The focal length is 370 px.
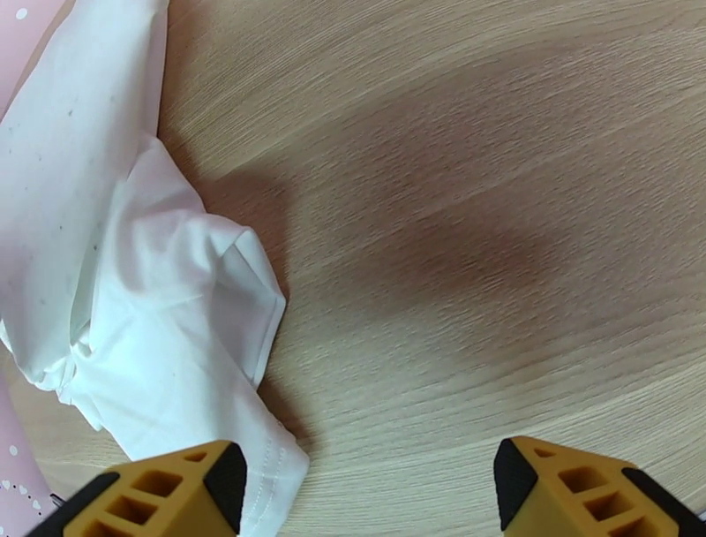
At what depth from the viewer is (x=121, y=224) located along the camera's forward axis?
0.13 meters

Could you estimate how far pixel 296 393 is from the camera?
15.9cm

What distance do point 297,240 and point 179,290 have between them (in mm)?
52

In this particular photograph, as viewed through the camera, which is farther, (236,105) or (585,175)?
(236,105)

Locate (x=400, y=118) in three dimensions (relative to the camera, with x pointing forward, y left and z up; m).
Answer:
(0.131, -0.012, 0.060)

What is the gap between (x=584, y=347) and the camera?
118mm

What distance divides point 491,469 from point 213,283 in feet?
0.44

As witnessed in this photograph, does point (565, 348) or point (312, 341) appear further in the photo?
point (312, 341)

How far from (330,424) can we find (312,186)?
0.10m

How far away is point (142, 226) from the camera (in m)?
0.13

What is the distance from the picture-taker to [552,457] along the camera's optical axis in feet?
0.24

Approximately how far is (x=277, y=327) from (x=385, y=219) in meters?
0.07

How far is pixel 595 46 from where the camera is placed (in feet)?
0.33

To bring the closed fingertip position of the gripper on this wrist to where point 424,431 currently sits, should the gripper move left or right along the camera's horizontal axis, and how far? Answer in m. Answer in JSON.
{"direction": "right", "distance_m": 0.021}

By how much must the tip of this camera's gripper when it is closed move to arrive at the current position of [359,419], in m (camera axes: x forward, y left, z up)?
(0.061, 0.006, -0.012)

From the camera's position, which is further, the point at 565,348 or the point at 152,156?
the point at 152,156

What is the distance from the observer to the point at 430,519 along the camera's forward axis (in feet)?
0.48

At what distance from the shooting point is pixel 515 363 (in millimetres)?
128

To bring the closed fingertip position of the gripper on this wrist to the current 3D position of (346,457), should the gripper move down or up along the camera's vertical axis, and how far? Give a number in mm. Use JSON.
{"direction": "down", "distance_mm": 33}

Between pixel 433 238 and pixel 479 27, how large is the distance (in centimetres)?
8.9

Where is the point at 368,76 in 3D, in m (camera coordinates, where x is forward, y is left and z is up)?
(0.132, 0.000, 0.080)

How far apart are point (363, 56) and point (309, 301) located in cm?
10.4

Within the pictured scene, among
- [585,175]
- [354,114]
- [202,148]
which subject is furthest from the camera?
[202,148]

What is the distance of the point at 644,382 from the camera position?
110 millimetres

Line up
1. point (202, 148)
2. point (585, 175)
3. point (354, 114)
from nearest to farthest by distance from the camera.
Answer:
point (585, 175) < point (354, 114) < point (202, 148)

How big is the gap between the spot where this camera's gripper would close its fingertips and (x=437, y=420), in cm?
5.7

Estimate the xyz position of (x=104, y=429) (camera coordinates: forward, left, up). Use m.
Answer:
(0.234, 0.226, -0.130)
